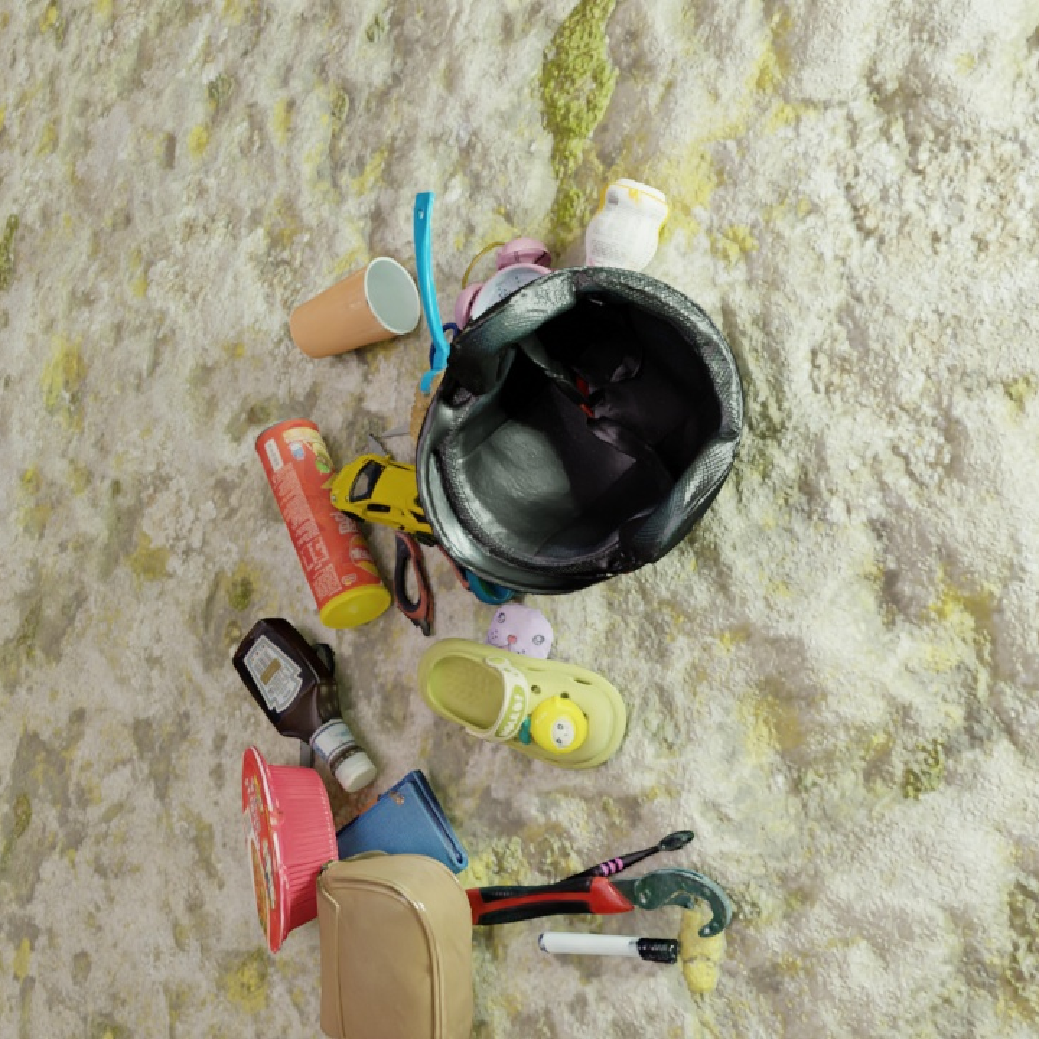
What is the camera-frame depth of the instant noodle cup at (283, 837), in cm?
125.4
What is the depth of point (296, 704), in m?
1.280
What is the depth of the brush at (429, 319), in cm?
122.9
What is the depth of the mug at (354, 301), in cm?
133.5
